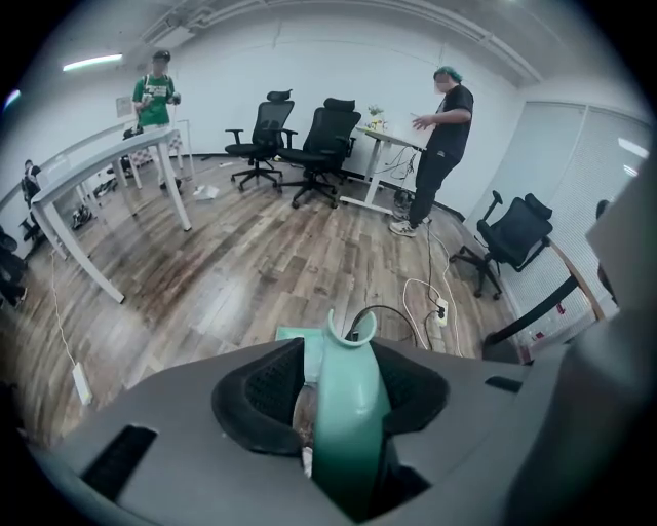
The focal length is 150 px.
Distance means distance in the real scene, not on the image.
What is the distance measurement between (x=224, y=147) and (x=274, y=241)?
9.828ft

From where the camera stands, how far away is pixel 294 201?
1299 millimetres

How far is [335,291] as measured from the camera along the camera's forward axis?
822 millimetres

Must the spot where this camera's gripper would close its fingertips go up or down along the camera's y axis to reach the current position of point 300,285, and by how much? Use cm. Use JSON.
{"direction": "down", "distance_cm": 7.1}

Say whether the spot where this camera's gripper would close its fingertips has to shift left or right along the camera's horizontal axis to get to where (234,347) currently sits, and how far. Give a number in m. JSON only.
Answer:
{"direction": "left", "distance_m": 0.402}

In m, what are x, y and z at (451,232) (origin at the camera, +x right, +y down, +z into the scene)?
(1.586, -0.379, 1.686)

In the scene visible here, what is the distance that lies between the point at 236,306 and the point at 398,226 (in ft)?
4.58

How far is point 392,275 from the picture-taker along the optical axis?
97.3 centimetres

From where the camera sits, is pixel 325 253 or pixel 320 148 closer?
pixel 325 253

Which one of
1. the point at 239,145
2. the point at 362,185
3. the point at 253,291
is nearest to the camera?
the point at 253,291

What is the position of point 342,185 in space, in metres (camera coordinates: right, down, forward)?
(0.181, -1.040, 1.970)

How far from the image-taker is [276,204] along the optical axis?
52.40 inches

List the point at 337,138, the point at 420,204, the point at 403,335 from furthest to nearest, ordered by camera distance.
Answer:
the point at 420,204 > the point at 337,138 > the point at 403,335

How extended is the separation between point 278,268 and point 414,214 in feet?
4.00

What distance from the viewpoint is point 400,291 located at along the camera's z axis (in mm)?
897

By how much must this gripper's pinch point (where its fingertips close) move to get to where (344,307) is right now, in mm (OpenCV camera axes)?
(70, 180, 654)

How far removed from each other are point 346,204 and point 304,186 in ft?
1.54

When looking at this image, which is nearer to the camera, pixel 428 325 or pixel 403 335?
pixel 403 335

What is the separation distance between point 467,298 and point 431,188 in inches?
36.60

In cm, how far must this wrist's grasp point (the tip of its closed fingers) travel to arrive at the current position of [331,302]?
67.9

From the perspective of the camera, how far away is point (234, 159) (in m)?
2.28

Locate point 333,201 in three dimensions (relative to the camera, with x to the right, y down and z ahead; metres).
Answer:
(0.039, -0.577, 1.426)

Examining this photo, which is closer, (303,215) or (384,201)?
(303,215)

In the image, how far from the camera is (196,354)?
1.542 ft

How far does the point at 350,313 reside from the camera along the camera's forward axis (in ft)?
2.44

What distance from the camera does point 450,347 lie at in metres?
0.68

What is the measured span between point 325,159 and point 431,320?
4.421 ft
